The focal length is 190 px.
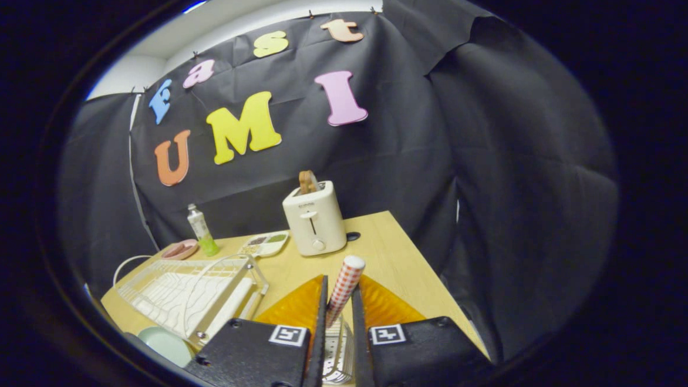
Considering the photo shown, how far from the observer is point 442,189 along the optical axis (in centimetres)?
73.0

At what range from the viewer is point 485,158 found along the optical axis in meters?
0.48

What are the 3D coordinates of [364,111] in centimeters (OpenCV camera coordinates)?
(8.3, -38.6, 70.3)

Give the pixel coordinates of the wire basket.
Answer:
(336,353)

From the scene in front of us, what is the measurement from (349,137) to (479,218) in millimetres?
615

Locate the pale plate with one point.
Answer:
(167, 346)

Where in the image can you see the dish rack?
(195, 291)

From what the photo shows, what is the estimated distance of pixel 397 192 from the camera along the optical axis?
756 millimetres

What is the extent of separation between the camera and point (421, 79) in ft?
2.14

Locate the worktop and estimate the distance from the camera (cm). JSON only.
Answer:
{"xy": [394, 268], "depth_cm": 31.3}

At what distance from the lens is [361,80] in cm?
67.6

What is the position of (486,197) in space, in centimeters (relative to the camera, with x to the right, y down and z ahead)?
(48.3, 0.9, 50.7)

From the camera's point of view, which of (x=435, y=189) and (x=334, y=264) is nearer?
(x=334, y=264)

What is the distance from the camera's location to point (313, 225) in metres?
0.41

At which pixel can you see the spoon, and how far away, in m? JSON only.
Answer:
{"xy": [343, 290], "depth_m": 0.100}

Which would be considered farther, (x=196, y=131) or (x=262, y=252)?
(x=196, y=131)

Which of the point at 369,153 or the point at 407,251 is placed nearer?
the point at 407,251

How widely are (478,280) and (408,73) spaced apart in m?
1.06

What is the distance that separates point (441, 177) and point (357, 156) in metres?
0.37

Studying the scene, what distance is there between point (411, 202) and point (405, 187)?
7.8 centimetres

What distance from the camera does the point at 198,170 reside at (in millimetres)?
700

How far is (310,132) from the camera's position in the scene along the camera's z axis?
2.347ft
